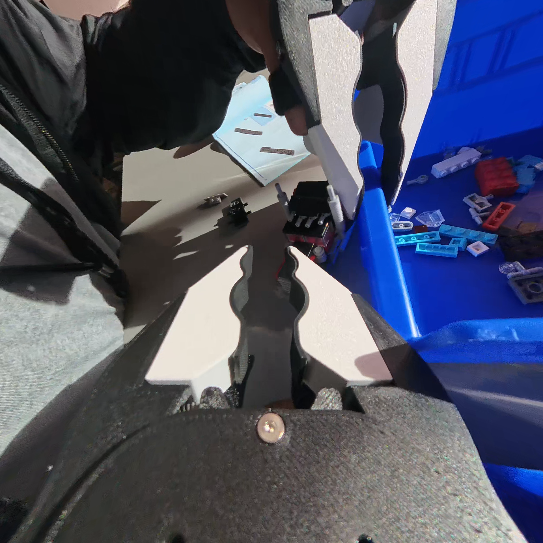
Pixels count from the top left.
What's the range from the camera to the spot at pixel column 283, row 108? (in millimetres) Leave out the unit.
143

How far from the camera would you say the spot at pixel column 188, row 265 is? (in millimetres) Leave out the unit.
260

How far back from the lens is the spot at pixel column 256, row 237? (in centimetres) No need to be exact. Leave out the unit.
24

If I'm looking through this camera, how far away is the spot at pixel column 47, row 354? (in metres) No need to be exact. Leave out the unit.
0.15

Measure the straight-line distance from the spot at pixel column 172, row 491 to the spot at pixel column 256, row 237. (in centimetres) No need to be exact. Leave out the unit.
22

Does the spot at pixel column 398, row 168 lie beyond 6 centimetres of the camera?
yes

